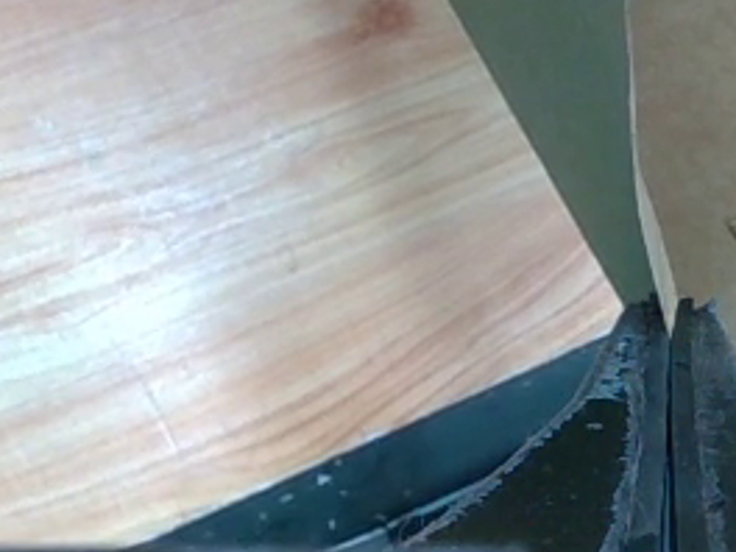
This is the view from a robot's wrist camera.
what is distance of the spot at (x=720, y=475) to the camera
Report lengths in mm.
89
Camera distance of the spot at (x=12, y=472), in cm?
37.6
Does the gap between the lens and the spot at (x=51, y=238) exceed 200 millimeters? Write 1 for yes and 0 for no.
1
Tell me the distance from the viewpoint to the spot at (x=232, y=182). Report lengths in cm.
36.3
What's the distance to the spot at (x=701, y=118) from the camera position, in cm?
21.6
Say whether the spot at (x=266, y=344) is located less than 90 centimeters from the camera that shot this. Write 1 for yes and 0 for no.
1
